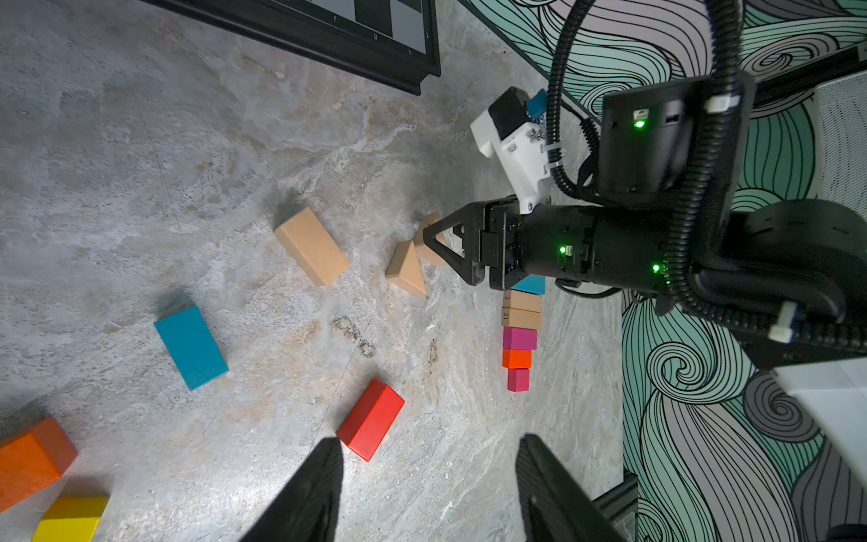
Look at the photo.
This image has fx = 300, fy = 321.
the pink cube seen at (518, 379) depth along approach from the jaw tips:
0.255 meters
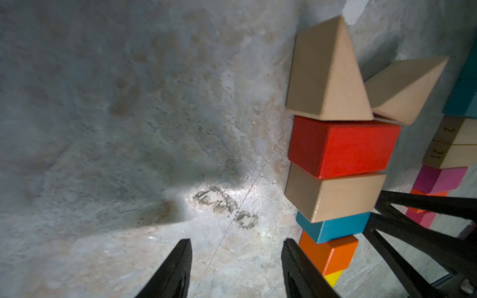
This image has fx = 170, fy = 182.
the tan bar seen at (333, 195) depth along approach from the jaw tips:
0.018 meters
